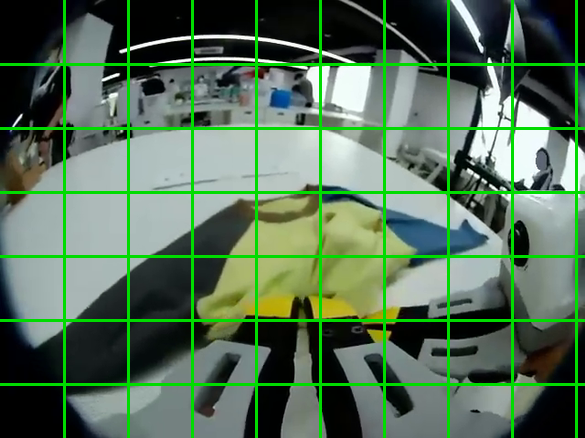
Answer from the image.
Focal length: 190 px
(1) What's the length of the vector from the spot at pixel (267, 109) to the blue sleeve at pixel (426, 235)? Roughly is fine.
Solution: About 224 centimetres
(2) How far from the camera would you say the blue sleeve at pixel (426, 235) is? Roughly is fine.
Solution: About 27 centimetres
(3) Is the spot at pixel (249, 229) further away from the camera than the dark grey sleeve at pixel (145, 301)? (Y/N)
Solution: Y
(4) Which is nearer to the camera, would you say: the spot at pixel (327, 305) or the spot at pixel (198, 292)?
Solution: The spot at pixel (327, 305)
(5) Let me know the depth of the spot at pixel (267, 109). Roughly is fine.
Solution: About 202 centimetres
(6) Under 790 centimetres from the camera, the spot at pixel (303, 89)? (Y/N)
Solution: Y
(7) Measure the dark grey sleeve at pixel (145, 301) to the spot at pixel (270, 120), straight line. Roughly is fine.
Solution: About 233 centimetres
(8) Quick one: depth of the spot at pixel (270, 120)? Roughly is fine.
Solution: About 210 centimetres
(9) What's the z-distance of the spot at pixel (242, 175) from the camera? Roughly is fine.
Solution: About 36 centimetres
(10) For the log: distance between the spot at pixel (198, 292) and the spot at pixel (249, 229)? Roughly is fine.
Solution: About 10 centimetres
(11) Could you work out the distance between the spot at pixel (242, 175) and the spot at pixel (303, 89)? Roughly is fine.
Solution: About 406 centimetres
